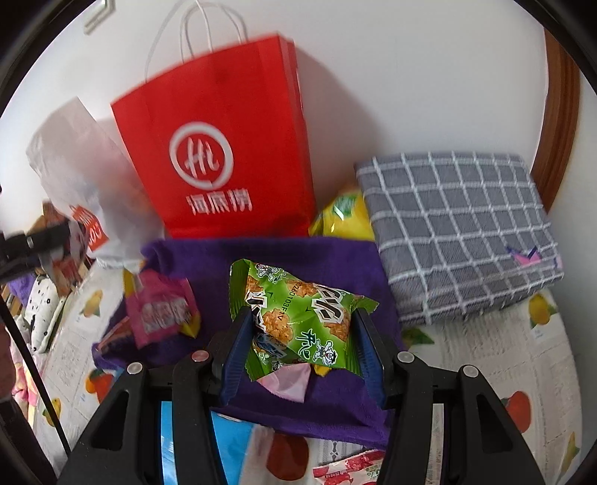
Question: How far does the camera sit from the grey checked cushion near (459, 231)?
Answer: The range from the camera to the grey checked cushion near (459, 231) is 10 in.

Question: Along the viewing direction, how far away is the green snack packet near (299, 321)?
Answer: From the viewpoint of this photo, the green snack packet near (299, 321) is 4 in away.

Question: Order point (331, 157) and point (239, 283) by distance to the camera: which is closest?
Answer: Of point (331, 157) and point (239, 283), the shallower in depth is point (239, 283).

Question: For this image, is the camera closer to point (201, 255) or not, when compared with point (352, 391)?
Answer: no

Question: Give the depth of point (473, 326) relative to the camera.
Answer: Point (473, 326) sits 8 in from the camera.

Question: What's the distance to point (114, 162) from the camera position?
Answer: From the viewpoint of this photo, point (114, 162) is 10 in away.

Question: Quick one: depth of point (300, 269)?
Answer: The estimated depth of point (300, 269) from the camera is 11 in.

